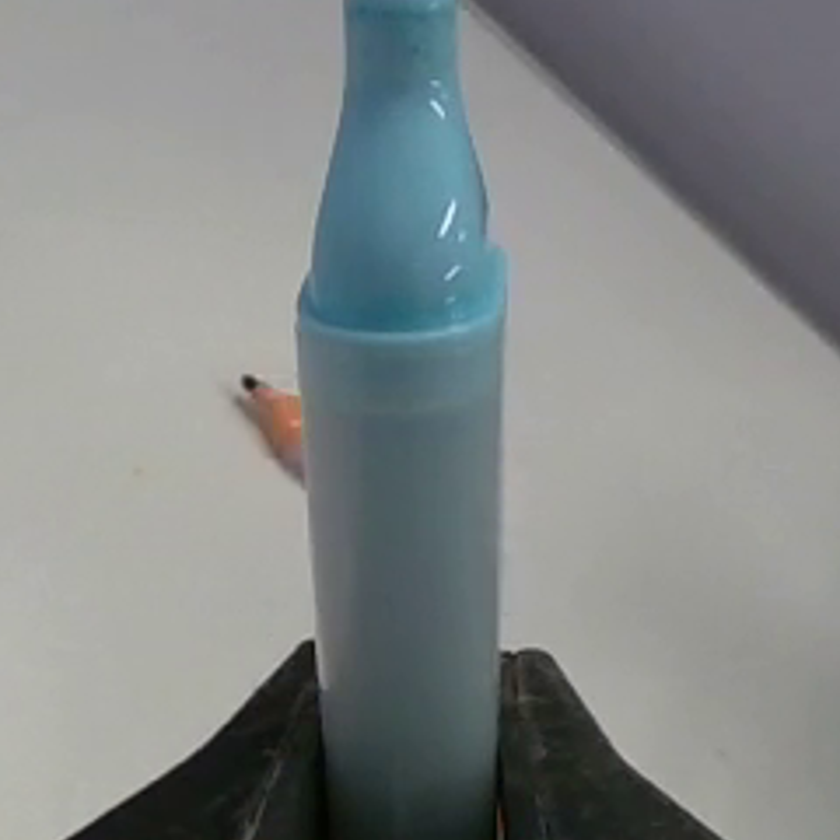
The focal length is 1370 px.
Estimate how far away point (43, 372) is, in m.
0.399
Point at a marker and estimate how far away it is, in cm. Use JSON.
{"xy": [404, 306], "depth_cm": 8.9}
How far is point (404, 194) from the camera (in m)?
0.088
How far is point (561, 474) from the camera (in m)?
0.511
